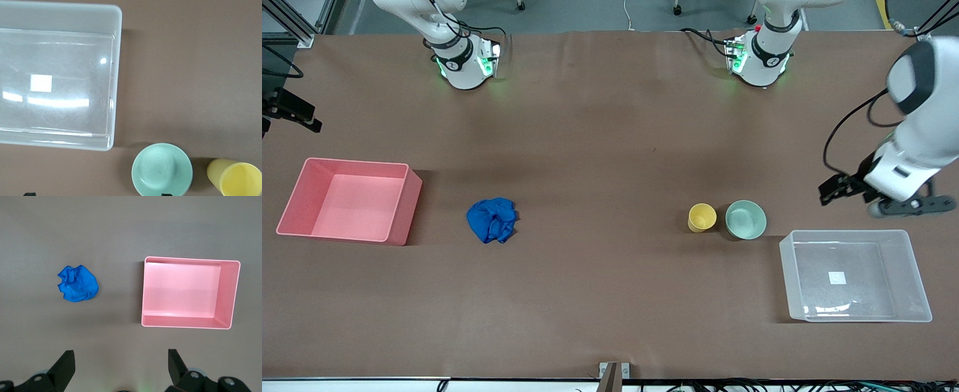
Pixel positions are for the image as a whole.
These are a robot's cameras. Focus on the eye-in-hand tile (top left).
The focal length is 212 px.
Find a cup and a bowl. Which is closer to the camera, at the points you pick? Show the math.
Cup: at (238, 182), depth ≈ 41.6 cm
Bowl: at (161, 173), depth ≈ 45.9 cm
Comparison: 41.6 < 45.9
Closer: cup
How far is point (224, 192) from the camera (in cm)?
38.3
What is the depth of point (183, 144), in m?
0.457
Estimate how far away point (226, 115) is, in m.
0.450
